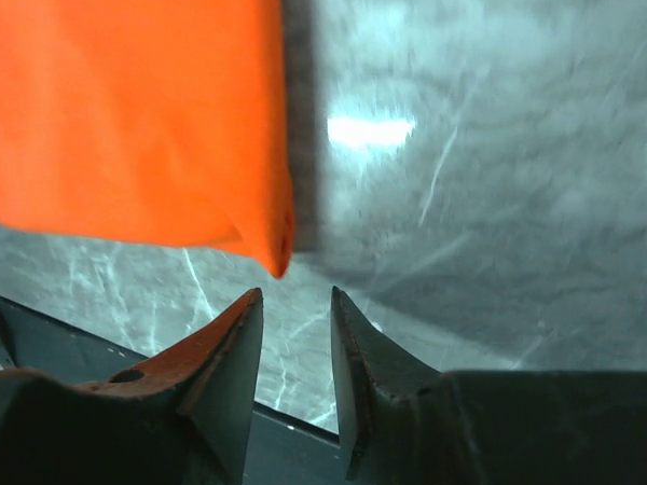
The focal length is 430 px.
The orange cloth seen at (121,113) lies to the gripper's left.
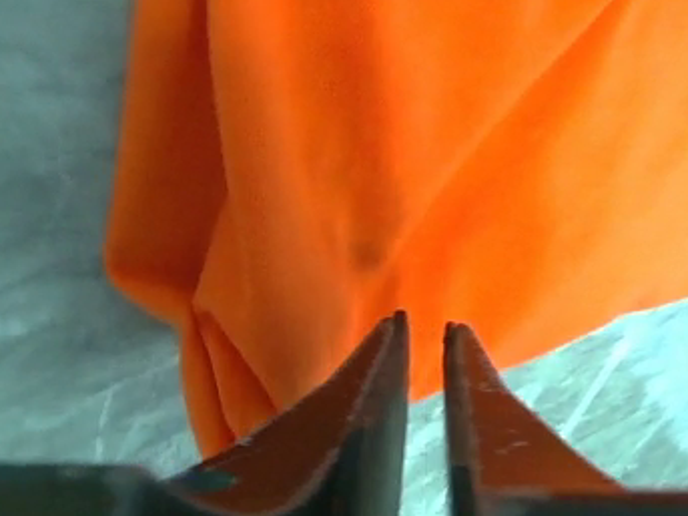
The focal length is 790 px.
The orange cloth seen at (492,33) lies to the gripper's right.
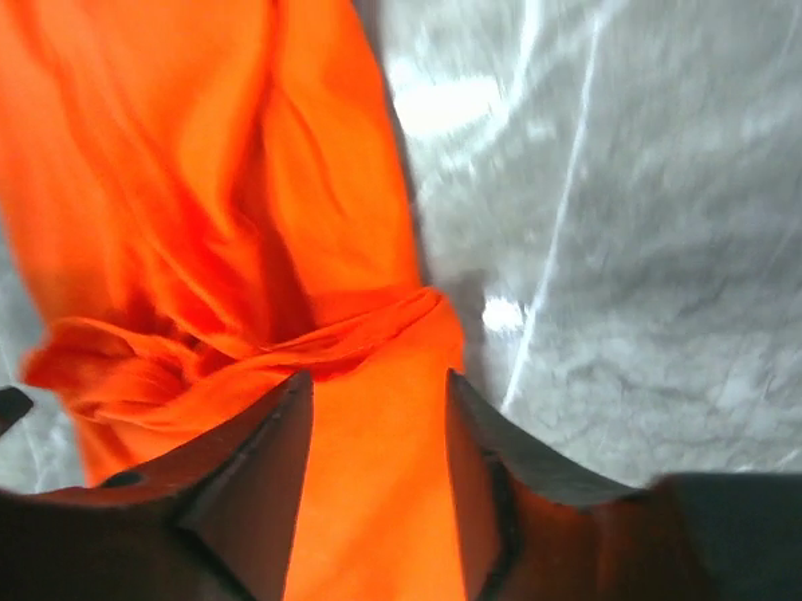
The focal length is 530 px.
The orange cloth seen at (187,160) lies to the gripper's left.
